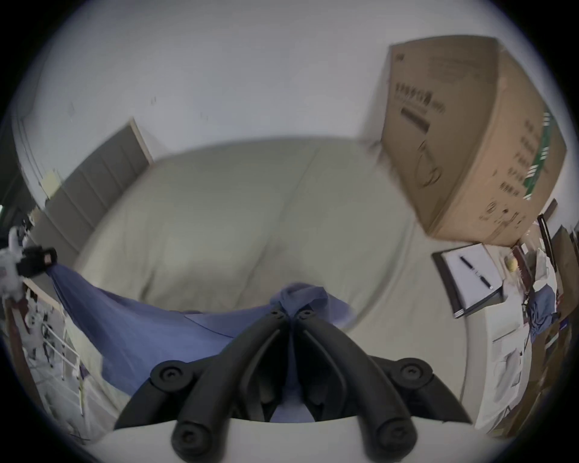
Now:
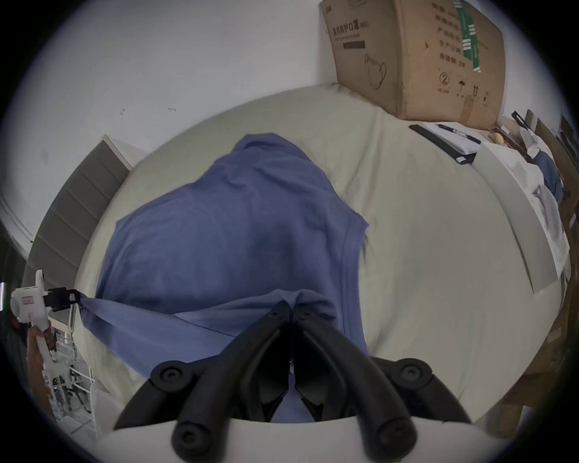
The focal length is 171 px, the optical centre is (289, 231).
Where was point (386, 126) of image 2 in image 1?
[412, 249]
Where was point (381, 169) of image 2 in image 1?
[380, 322]
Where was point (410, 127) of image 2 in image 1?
[433, 255]
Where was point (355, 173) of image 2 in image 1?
[357, 323]
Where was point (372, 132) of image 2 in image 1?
[394, 261]
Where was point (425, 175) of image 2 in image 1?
[415, 333]
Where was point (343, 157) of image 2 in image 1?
[355, 297]
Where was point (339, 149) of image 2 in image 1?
[355, 282]
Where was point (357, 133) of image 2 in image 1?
[379, 259]
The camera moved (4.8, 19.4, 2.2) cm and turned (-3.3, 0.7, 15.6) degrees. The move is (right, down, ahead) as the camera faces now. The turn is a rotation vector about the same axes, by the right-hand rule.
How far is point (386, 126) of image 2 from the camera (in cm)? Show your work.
Same point in image 1: (412, 249)
Lens distortion: too large to triangulate
Depth by eye ≈ 30.6 cm
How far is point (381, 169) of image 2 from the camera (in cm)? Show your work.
Same point in image 1: (380, 322)
Lens distortion: too large to triangulate
Depth by eye ≈ 23.4 cm
